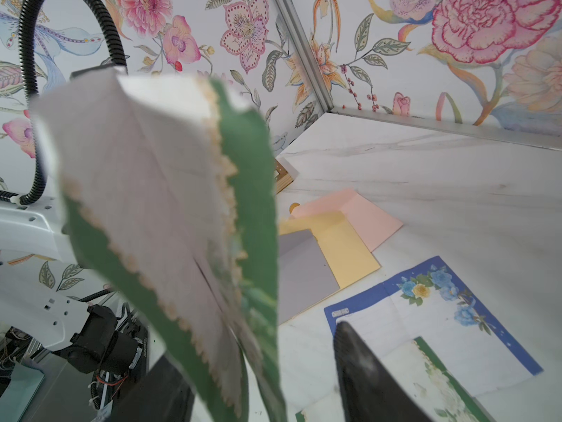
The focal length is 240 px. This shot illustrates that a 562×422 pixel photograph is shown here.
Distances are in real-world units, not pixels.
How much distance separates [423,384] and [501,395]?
59 millimetres

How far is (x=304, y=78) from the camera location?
752 mm

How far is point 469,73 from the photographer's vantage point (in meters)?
0.406

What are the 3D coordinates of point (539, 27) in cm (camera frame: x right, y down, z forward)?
(32.5, -21.6, 31.1)

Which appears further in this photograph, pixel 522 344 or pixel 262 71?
pixel 262 71

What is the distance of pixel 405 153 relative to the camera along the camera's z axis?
18.54 inches

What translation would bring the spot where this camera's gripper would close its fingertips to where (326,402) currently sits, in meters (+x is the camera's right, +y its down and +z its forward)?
(0.058, 0.161, 0.191)

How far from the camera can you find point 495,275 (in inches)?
11.20

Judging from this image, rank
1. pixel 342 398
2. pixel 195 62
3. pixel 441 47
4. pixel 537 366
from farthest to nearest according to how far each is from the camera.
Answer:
1. pixel 195 62
2. pixel 441 47
3. pixel 537 366
4. pixel 342 398

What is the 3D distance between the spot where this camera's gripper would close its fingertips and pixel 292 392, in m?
0.272

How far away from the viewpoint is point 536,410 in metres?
0.216

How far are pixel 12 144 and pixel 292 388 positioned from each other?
2.478 ft

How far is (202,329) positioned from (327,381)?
0.983 feet

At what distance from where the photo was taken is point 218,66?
0.632 metres

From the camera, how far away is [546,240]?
28.2 centimetres

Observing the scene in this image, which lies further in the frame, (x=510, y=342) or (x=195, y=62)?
(x=195, y=62)

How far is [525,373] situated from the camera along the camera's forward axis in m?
0.231

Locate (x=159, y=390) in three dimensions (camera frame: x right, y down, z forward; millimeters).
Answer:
(-32, 44, 61)

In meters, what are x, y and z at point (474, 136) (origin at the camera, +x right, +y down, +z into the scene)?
(0.326, -0.118, 0.416)

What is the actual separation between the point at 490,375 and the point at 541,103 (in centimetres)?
35.8

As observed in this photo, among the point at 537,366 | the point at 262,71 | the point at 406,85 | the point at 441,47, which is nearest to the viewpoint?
the point at 537,366

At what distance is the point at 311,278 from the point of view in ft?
1.308

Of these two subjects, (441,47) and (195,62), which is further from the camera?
(195,62)

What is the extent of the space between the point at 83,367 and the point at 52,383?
345 mm

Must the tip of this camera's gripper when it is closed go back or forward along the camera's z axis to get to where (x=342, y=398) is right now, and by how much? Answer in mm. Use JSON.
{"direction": "back", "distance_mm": 20}

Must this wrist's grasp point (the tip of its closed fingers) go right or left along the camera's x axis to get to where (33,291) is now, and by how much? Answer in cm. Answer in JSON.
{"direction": "left", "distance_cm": 36.9}

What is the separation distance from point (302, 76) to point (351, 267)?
0.608 metres
